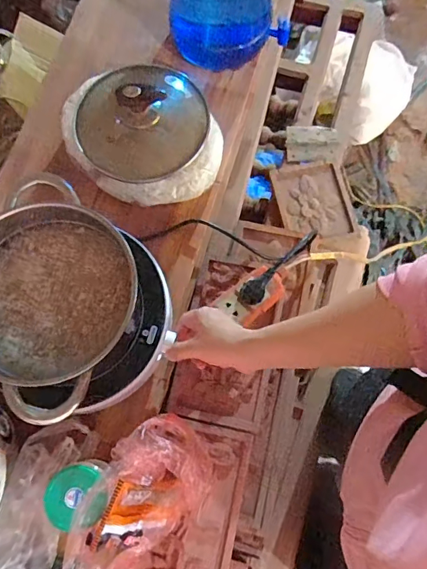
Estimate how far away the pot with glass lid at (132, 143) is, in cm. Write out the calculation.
Endpoints: (62, 136), (223, 136)
Physical span ≈ 24.3 cm
Span in the image = 223 - 62 = 161 px
Focal length ≈ 440 px
Depth = focal length × physical span / span in the image = 440 × 24.3 / 161 = 66.4 cm
